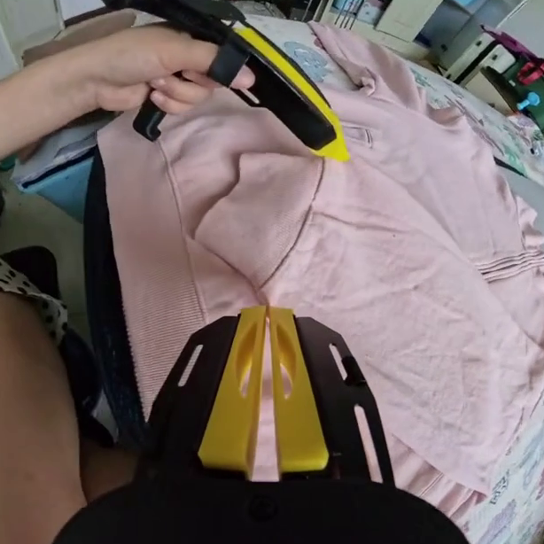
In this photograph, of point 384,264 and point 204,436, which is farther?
point 384,264

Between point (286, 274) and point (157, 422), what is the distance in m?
0.182

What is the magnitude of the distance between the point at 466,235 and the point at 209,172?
37.0cm

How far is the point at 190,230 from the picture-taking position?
0.237 metres

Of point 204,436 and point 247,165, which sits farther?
point 247,165

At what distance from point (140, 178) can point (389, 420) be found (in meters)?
0.379

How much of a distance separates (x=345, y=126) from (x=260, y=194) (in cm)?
19.4

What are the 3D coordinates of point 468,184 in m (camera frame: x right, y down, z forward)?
(0.343, -0.168, 0.357)

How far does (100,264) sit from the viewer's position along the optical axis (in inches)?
9.60

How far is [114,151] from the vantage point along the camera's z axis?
0.271m

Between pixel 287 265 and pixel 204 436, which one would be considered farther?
pixel 287 265

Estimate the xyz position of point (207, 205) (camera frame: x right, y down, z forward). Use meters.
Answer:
(-0.064, -0.068, 0.247)

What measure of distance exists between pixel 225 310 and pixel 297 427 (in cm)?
16.1

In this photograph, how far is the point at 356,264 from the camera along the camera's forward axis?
0.258 m

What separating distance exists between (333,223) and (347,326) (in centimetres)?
10.7

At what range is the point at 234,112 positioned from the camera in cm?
28.8

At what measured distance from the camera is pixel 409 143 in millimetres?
347

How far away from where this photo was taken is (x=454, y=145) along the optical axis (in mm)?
378

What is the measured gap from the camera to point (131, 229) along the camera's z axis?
0.786 ft

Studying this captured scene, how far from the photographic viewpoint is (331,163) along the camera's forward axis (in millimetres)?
270

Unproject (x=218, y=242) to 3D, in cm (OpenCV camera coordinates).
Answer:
(-4.9, -2.8, 23.0)
